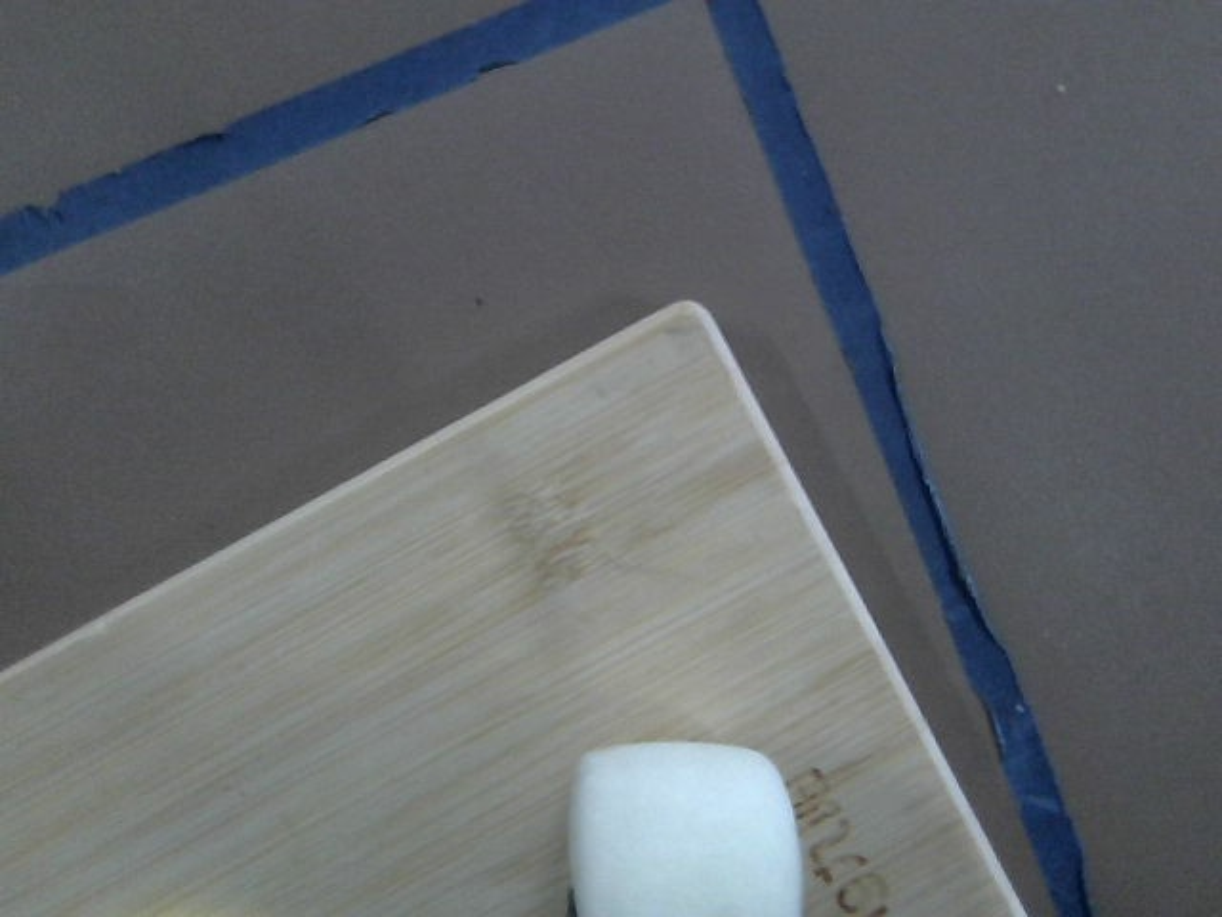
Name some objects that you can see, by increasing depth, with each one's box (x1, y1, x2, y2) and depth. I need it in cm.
- white plastic object: [569, 743, 802, 917]; 13.6 cm
- wooden cutting board: [0, 304, 1022, 917]; 15.8 cm
- blue tape: [0, 0, 666, 275]; 16.8 cm
- blue tape: [708, 0, 1090, 917]; 17.1 cm

